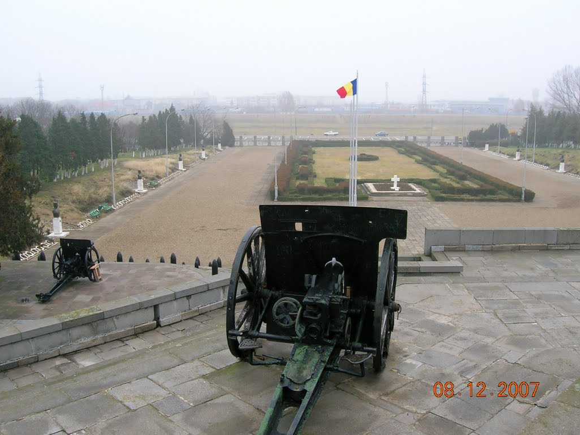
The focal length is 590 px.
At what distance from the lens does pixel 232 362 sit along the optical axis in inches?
288

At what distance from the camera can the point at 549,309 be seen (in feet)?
31.3

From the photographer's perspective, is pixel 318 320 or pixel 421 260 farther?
pixel 421 260

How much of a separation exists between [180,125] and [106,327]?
66.0 m

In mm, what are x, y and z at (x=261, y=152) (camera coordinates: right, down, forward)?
(-3343, -7655, 68998)

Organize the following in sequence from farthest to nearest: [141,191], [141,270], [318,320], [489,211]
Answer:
[141,191] → [489,211] → [141,270] → [318,320]

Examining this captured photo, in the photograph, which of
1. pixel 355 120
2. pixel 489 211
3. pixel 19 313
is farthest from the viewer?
pixel 489 211

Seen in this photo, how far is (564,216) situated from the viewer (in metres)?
31.5

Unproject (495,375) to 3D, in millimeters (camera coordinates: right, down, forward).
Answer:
(2395, 1848, 6849)

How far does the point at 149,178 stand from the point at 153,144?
18.6 metres

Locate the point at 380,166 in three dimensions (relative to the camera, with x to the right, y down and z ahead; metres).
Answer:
(8.28, -4.63, 53.44)

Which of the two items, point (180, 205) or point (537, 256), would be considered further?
point (180, 205)

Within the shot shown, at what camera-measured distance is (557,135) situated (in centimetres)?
6827

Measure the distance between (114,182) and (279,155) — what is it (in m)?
26.1

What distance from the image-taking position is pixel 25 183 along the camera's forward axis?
16.3 metres

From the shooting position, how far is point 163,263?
55.4ft

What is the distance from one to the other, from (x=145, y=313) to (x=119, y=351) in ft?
2.91

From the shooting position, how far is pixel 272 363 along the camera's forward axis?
644 cm

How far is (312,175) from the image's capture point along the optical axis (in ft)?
154

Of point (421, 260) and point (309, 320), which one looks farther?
point (421, 260)

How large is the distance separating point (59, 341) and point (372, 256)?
4.74 metres

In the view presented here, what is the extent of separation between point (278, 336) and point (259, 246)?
4.67ft

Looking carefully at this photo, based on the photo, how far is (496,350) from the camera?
7673mm
